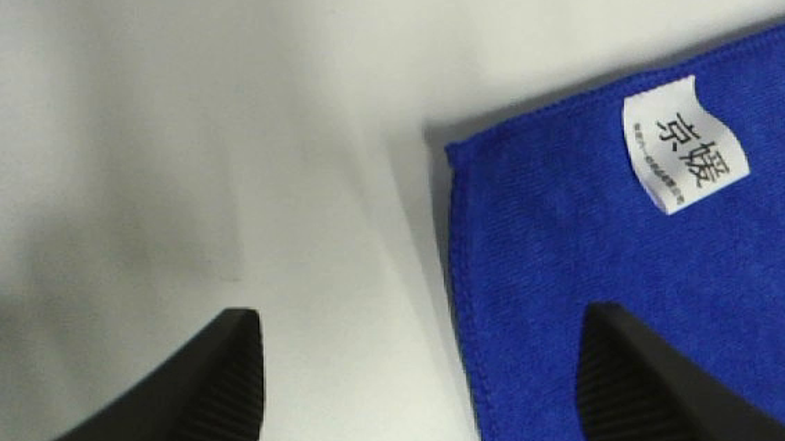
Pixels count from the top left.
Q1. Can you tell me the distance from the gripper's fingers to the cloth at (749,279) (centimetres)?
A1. 12.4 centimeters.

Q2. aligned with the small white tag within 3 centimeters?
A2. No.

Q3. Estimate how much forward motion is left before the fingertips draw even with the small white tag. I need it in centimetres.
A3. 6.3 centimeters.

